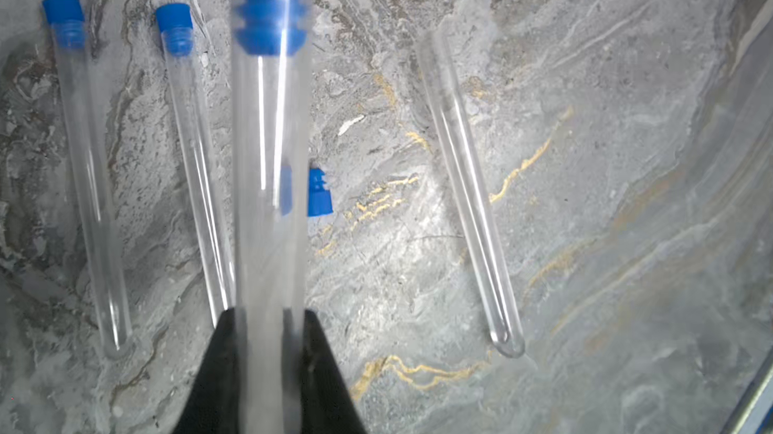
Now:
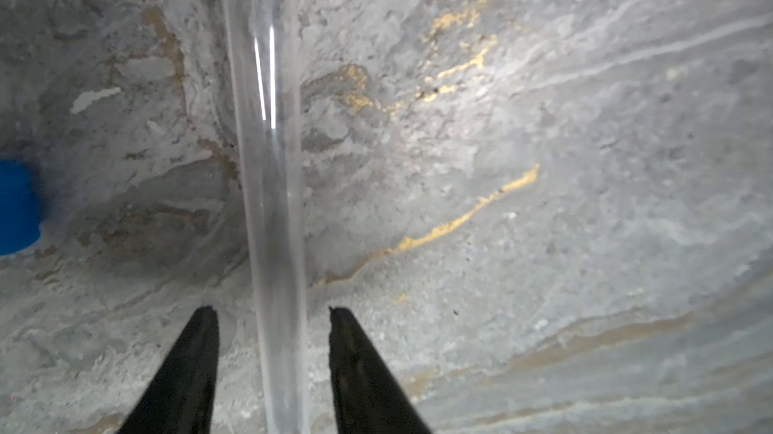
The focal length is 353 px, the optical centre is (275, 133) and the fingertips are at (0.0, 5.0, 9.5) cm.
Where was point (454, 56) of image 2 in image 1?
[514, 62]
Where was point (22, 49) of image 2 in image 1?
[313, 107]
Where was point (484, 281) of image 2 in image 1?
[573, 175]
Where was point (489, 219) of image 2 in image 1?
[561, 137]
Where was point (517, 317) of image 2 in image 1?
[598, 193]
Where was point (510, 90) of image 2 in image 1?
[544, 71]
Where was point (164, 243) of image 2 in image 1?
[395, 201]
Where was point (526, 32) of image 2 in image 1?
[540, 45]
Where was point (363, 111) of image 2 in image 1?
[483, 97]
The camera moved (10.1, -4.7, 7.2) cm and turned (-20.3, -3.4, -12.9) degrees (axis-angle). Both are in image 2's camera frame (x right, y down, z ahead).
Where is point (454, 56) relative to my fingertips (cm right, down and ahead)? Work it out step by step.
Match in image 1: (514, 62)
Lens distortion: small
Corrected for the turn = (514, 62) rotated by (20.3, 3.4, 12.9) degrees = (605, -18)
Shift in x = 605 - 454 = 151 px
Pixels from centre = 605 - 275 = 330 px
Depth = (focal length * move right - pixels from centre * move ahead) / shift = (353 * 10.1 - 330 * 7.2) / 151 = (3565.3 - 2376) / 151 = 1189.3 / 151 = 7.9 cm
Right of the camera = (x - centre x) * depth / focal length = (454 - 275) * 7.9 / 353 = 4.0 cm
Down from the camera = (y - centre y) * depth / focal length = (56 - 133) * 7.9 / 353 = -1.7 cm
Offset = (right, down, depth) - fingertips = (4.0, -1.7, 7.9) - (0.0, 5.0, 9.5) = (4.0, -6.7, -1.6) cm
Would closing now pinch that exact spot? no
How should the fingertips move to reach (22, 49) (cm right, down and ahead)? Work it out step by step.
Match in image 1: (313, 107)
Lens distortion: small
Corrected for the turn = (313, 107) rotated by (20.3, 3.4, 12.9) degrees = (359, -15)
Shift in x = 359 - 22 = 337 px
Pixels from centre = 359 - 275 = 84 px
Depth = (focal length * move right - pixels from centre * move ahead) / shift = (353 * 10.1 - 84 * 7.2) / 337 = (3565.3 - 604.8) / 337 = 2960.5 / 337 = 8.8 cm
Right of the camera = (x - centre x) * depth / focal length = (22 - 275) * 8.8 / 353 = -6.3 cm
Down from the camera = (y - centre y) * depth / focal length = (49 - 133) * 8.8 / 353 = -2.1 cm
Offset = (right, down, depth) - fingertips = (-6.3, -2.1, 8.8) - (0.0, 5.0, 9.5) = (-6.3, -7.1, -0.7) cm
Would closing now pinch that exact spot? no
